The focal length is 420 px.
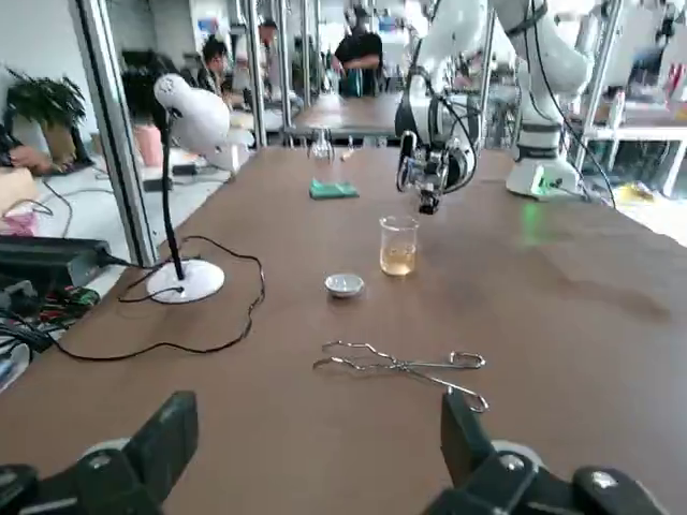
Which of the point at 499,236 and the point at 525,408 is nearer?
the point at 525,408

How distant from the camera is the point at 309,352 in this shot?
0.603m

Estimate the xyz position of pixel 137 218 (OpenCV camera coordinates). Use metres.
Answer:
(-0.399, -0.087, 0.799)

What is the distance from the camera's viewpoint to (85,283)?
78.9cm

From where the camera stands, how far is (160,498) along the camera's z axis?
0.113 meters

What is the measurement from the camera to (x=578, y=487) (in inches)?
3.57

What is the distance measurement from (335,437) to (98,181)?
4.564 feet

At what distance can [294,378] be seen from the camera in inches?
21.84

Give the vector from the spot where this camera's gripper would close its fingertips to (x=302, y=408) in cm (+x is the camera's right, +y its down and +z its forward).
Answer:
(-4.4, 12.6, 35.2)

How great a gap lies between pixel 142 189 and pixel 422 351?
1.970 ft

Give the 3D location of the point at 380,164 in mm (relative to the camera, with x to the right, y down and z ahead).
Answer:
(137, -385, 1624)

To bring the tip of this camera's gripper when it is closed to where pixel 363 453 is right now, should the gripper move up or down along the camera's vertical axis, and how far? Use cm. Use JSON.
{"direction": "down", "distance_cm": 15.5}

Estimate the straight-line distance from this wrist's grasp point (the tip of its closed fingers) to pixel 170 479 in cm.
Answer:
5.8

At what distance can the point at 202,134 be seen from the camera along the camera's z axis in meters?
0.714

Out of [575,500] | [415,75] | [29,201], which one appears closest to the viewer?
[575,500]

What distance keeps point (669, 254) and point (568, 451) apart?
668 mm

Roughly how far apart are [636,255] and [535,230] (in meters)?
0.215

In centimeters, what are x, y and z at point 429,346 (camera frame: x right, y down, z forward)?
(12.5, 12.2, 61.6)

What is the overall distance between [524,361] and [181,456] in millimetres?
552

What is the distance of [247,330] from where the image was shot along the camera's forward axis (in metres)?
0.650

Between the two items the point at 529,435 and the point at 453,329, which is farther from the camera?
the point at 453,329

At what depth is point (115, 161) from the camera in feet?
2.445

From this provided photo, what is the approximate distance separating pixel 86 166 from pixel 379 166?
45.15 inches

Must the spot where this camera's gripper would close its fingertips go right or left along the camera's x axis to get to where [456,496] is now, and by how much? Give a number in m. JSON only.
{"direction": "right", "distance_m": 0.029}

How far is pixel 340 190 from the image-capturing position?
1.285 meters

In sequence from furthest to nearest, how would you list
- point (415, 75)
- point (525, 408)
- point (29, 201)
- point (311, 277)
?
point (29, 201)
point (415, 75)
point (311, 277)
point (525, 408)

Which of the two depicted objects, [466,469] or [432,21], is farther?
[432,21]
